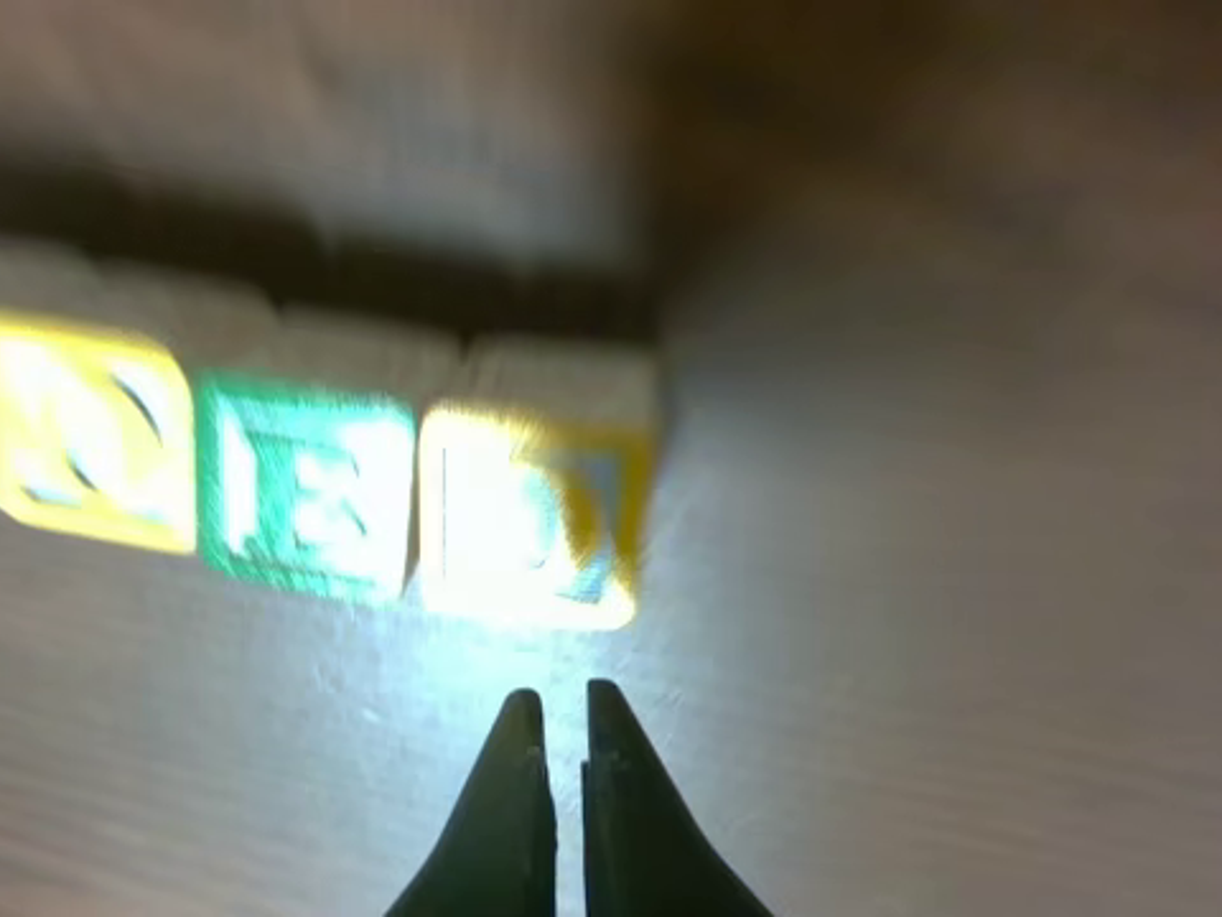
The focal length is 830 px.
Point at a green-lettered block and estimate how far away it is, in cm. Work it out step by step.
Pixel: (304, 444)
Edges: (199, 474), (410, 504)
Size in pixels = √((410 − 199)² + (504 − 474)²) = 213 px
True size ≈ 2.9 cm
Depth = focal length × true size / size in pixels = 830 × 2.9 / 213 = 11.3 cm
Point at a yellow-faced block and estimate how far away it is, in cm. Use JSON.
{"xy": [82, 398], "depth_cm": 10.7}
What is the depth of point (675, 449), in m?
0.132
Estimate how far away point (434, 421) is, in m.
0.102
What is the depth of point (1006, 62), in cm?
10.6
